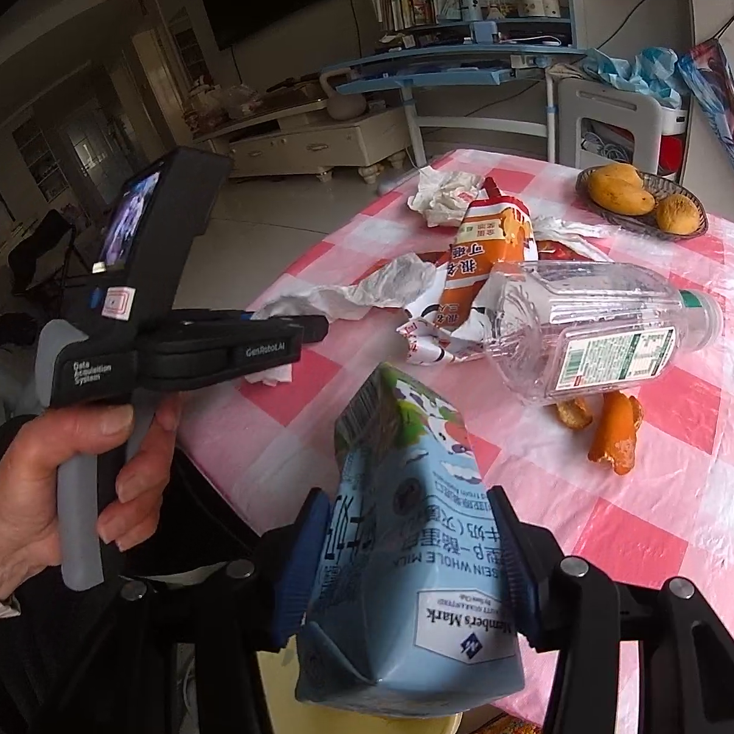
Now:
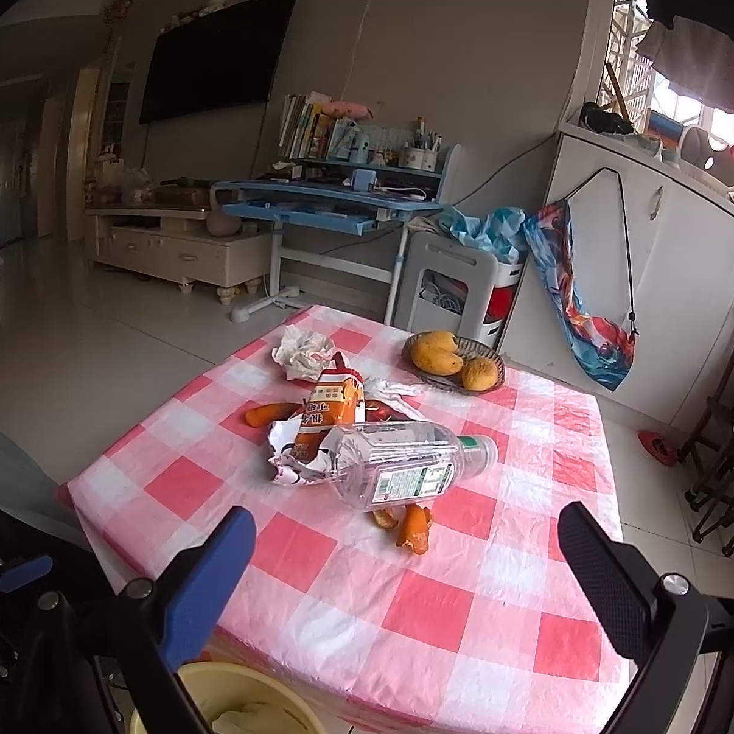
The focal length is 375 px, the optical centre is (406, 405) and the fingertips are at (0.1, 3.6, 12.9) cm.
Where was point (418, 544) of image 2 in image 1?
[621, 458]
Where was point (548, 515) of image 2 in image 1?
out of view
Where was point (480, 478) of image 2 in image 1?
[700, 354]
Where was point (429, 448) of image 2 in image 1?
[640, 301]
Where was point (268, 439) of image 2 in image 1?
[403, 303]
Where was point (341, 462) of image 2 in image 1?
[506, 324]
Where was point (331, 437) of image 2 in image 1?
[488, 289]
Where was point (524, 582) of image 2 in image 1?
out of view
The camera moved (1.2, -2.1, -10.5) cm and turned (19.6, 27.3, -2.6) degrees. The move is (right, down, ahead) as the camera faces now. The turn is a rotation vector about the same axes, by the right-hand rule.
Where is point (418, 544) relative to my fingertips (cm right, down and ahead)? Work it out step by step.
Match in image 1: (621, 458)
Lens distortion: too large to triangulate
Depth by eye ≈ 27.2 cm
Right of the camera ≈ 0.9 cm
Down from the camera ≈ 10.6 cm
Offset = (right, down, depth) − fingertips = (0.9, 10.6, 27.2) − (0.1, 3.6, 12.9) = (0.8, 7.0, 14.3) cm
If I closed now, would that point be between the fingertips? no
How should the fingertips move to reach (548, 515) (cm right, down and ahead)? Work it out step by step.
Match in image 1: out of view, so can't triangulate
Depth by eye ≈ 33.6 cm
Right of the camera ≈ 13.8 cm
Down from the camera ≈ 10.8 cm
Offset = (right, down, depth) − fingertips = (13.8, 10.8, 33.6) − (0.1, 3.6, 12.9) = (13.7, 7.2, 20.7) cm
If I closed now, would that point be between the fingertips? no
